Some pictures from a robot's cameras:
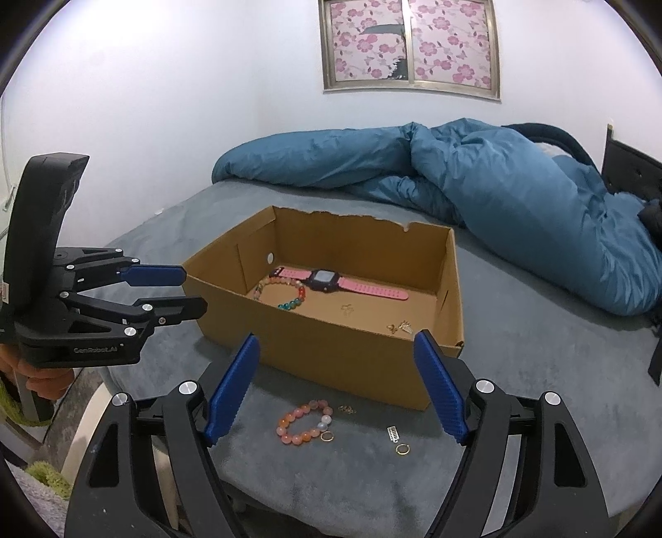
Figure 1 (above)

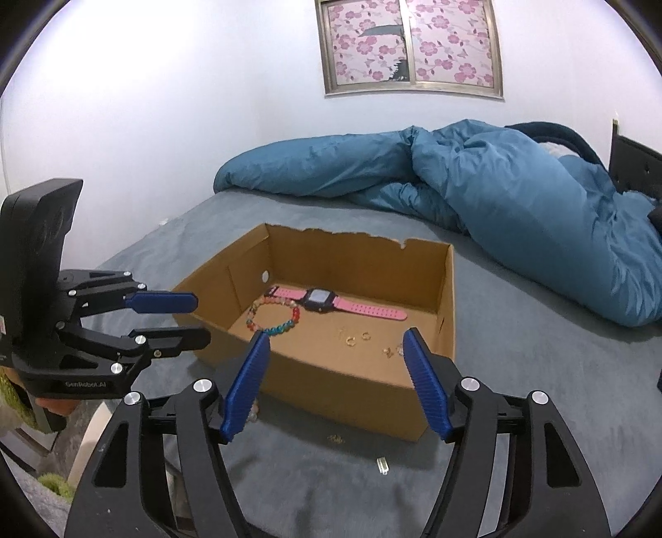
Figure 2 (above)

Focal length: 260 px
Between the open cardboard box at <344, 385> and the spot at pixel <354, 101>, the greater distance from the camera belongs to the spot at pixel <354, 101>.
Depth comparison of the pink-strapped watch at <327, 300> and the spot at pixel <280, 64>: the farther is the spot at pixel <280, 64>.
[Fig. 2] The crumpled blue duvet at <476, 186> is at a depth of thirty-nine centimetres.
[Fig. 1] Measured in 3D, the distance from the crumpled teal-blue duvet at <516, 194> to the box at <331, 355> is forty-one centimetres.
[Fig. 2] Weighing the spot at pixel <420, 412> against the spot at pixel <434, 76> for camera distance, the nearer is the spot at pixel <420, 412>.
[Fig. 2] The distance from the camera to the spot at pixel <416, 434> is nineteen centimetres.
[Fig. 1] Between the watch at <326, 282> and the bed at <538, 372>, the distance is thirty-four centimetres.
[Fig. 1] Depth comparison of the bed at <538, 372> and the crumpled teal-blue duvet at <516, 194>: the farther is the crumpled teal-blue duvet.
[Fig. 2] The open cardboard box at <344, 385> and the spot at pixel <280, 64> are two hundred thirty-six centimetres apart.
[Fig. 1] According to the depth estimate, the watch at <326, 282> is thirty-nine centimetres from the camera.
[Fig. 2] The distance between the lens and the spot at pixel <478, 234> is forty-four centimetres.
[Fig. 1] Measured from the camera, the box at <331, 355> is twenty-one centimetres away.
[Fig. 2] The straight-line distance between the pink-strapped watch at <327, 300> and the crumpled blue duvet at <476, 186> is thirty-three centimetres.
